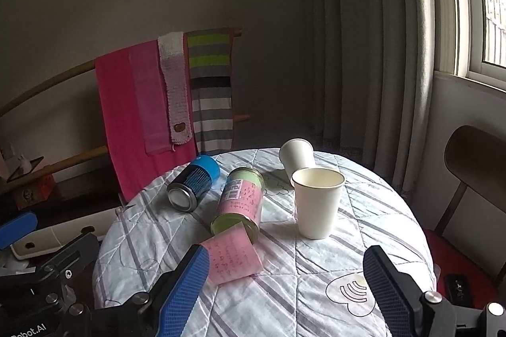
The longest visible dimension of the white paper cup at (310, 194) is 10.5 cm.
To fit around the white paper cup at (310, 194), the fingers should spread 5.9 cm.
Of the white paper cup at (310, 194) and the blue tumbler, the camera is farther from the blue tumbler.
